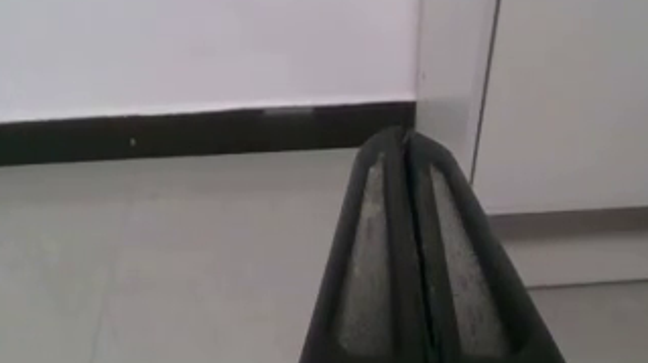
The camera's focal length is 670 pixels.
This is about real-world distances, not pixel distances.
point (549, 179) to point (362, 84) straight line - 33.9 cm
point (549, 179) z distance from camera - 66.9 cm
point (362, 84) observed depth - 92.6 cm
